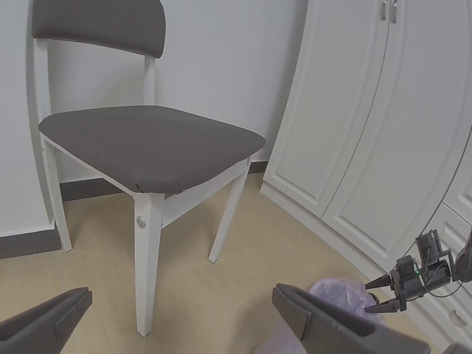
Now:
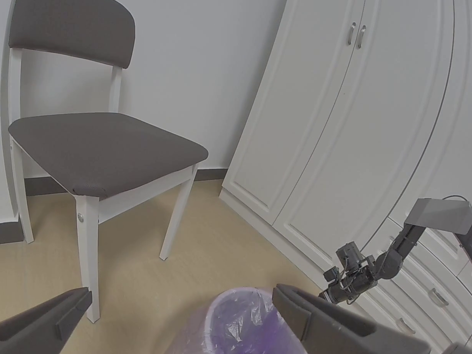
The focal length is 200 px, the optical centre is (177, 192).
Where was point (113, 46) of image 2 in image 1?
[144, 33]
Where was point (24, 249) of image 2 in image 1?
[62, 258]
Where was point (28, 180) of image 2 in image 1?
[63, 185]
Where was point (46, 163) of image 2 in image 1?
[93, 160]
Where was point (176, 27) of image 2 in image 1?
[204, 14]
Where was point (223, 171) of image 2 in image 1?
[264, 164]
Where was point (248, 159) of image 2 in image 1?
[291, 148]
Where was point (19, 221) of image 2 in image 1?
[55, 228]
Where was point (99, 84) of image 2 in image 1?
[131, 77]
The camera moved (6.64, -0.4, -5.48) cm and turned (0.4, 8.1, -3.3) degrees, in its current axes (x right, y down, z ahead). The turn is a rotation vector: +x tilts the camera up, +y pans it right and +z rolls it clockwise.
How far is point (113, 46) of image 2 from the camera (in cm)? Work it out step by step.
In image 1: (144, 33)
Lens distortion: too large to triangulate
Depth by eye ≈ 50.5 cm
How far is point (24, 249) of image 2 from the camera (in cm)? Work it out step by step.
In image 1: (62, 258)
Lens distortion: too large to triangulate
Depth by eye ≈ 56.2 cm
